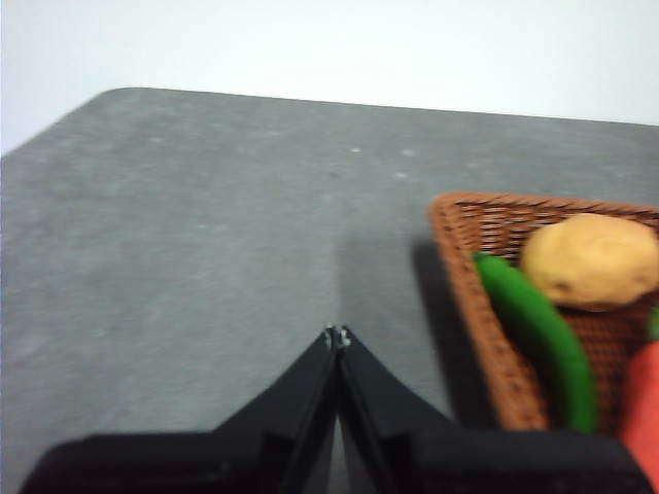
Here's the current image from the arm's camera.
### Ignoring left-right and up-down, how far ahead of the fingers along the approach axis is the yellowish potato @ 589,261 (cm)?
15.0 cm along the approach axis.

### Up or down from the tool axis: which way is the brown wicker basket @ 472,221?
It's down in the gripper's frame.

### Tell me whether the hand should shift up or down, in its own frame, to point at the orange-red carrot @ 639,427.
Move the gripper down.

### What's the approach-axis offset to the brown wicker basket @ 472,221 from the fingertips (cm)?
22.2 cm forward.

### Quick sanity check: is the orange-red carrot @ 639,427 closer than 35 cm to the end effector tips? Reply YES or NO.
YES.

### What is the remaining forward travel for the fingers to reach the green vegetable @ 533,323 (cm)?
12.1 cm ahead.

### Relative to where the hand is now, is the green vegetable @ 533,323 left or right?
I'm going with right.

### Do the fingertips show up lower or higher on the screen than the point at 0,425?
In the 2D image, the fingertips appear higher than the point at 0,425.

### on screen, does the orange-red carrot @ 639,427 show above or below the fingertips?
In the photo, the orange-red carrot @ 639,427 is below the fingertips.

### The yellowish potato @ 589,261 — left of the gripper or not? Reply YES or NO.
NO.

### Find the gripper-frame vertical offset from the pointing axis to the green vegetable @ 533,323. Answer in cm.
The gripper should go 6.3 cm down.

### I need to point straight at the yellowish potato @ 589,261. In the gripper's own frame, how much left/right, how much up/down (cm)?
You'd move 15.4 cm right and 3.7 cm down.

